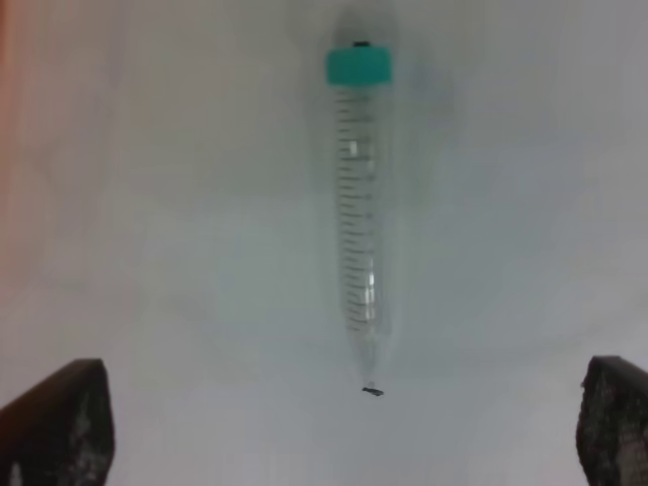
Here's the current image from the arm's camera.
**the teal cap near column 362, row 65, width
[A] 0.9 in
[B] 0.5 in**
B

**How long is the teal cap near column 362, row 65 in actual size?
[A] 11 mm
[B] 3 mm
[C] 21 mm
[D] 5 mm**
C

